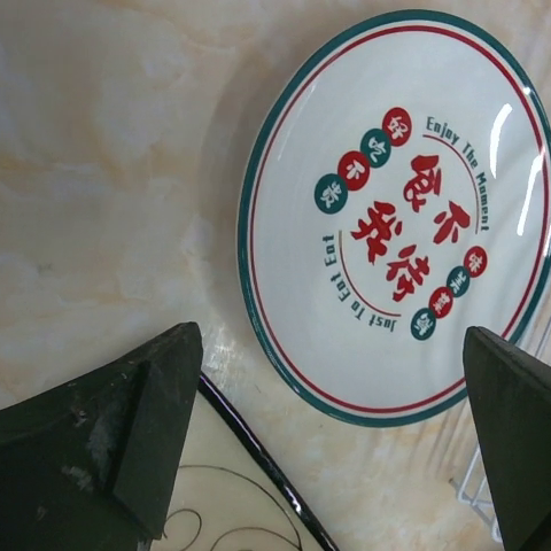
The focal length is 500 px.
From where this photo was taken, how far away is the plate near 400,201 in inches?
10.1 inches

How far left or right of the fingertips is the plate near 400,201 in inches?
1.5 inches to the right

